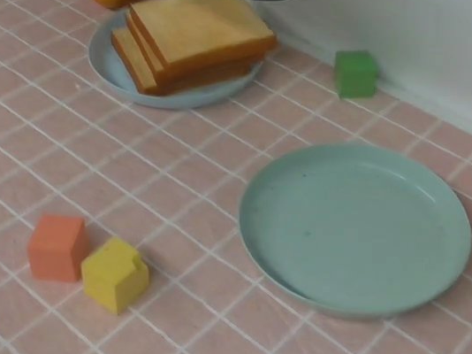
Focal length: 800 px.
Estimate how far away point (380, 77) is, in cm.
83.3
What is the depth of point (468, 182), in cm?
71.5
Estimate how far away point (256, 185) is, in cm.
69.3
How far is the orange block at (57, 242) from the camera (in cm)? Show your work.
Real size ≈ 4.8 cm
Edge pixels: (55, 280), (60, 216)
Size in the image = √((60 − 55)² + (280 − 216)²) = 64 px
Depth = focal length × real size ÷ size in the image = 800 × 4.8 ÷ 64 = 60.0 cm
